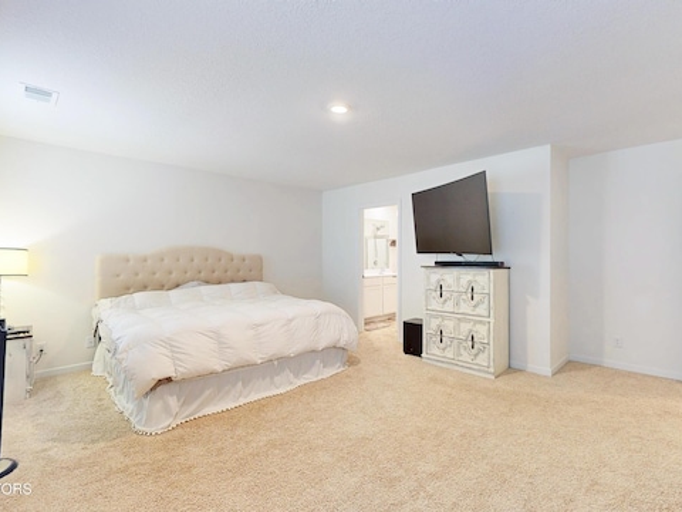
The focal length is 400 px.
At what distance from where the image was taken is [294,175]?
526 cm

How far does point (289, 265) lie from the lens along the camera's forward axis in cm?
607

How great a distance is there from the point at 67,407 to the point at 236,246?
2669 millimetres

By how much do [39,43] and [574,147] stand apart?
13.2 feet

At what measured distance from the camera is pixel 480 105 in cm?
271

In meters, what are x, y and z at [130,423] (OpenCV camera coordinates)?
(-1.45, 1.17, 2.92)

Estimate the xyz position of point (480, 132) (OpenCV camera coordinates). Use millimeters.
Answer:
(1210, -1054, 3301)

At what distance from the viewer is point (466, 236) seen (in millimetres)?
3894

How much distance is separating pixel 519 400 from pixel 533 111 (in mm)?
2234

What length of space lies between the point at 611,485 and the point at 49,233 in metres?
5.02

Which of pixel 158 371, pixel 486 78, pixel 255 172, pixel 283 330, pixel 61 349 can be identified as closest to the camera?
pixel 486 78

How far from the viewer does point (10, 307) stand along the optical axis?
4031 millimetres

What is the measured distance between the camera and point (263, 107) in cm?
290

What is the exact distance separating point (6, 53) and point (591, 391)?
456 centimetres

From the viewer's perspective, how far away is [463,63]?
2.13m

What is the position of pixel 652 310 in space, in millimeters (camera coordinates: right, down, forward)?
(2998, 526, 3534)

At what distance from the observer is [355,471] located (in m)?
2.18

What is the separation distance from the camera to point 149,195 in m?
4.80

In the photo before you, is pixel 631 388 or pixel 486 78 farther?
pixel 631 388

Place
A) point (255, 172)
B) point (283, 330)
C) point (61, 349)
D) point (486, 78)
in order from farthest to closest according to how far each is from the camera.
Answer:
1. point (255, 172)
2. point (61, 349)
3. point (283, 330)
4. point (486, 78)

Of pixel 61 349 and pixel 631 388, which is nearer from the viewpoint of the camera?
pixel 631 388

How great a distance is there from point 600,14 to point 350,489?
2.52m

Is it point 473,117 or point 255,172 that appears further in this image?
point 255,172
